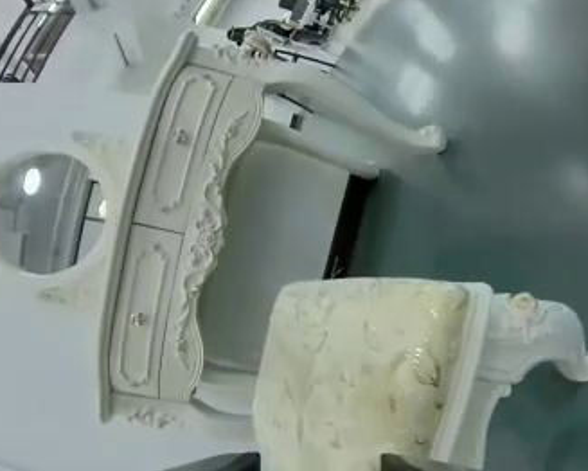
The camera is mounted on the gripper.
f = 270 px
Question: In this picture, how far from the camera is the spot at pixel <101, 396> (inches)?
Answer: 19.3

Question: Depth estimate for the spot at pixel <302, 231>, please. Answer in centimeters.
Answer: 109.7

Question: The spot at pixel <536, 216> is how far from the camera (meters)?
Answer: 0.461

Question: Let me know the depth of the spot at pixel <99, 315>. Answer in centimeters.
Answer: 51.2

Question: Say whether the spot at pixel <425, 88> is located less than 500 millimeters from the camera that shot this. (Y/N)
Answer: N

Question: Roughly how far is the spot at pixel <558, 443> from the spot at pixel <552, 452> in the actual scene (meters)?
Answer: 0.020

